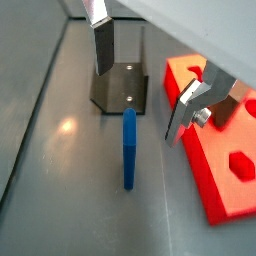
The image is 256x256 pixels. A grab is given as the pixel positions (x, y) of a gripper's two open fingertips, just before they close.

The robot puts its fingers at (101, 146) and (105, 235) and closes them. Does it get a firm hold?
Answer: No

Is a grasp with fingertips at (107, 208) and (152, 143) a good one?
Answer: No

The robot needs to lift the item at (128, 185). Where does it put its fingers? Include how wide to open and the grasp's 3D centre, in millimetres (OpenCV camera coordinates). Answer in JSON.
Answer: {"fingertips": [[114, 145], [143, 145]], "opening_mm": 37, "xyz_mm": [5, 16, 201]}

